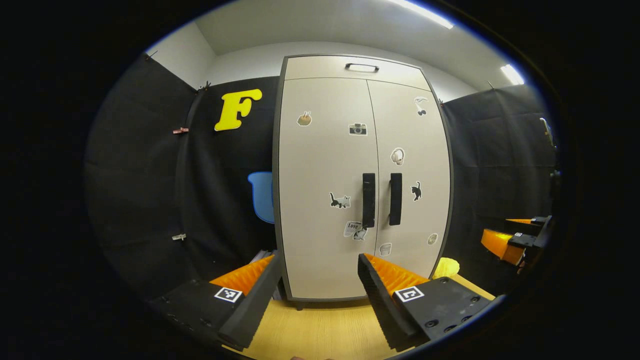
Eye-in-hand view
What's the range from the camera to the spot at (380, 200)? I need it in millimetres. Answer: 387 millimetres from the camera.
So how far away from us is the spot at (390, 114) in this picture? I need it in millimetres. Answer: 388 millimetres, roughly.
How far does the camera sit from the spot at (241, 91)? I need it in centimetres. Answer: Somewhere near 78.6 centimetres.
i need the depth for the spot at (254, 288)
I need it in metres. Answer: About 0.080 metres.
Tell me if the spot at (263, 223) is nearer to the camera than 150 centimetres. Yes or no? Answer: Yes
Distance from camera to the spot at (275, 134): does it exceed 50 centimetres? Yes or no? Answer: No
